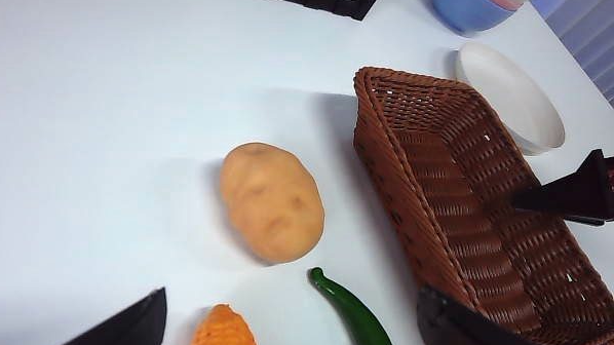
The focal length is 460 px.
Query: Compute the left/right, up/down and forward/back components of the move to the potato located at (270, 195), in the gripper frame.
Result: Left: 1.5 cm, down: 2.5 cm, forward: 17.0 cm.
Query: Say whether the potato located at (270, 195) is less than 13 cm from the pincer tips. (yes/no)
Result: No.
